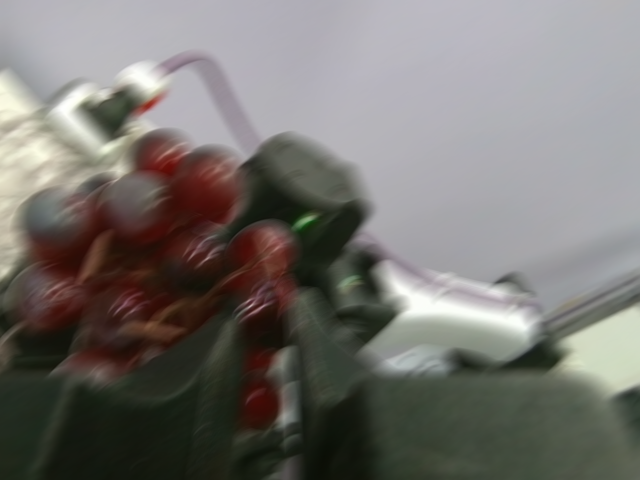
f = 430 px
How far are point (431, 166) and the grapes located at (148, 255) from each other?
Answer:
58.9 centimeters
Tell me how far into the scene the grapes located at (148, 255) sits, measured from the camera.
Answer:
13.4 centimeters
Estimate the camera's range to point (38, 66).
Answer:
69.0 centimeters
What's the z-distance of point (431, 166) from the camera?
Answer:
66.7 centimeters
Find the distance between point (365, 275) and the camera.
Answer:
33.1 centimeters
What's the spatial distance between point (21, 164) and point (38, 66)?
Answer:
21.8 centimeters
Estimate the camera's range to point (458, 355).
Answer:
46.3 centimeters
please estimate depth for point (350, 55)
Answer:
61.8 centimeters
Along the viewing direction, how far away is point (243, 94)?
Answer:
66.2 centimeters
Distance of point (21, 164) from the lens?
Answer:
58.1 centimeters
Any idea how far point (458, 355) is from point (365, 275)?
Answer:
19.6 centimeters
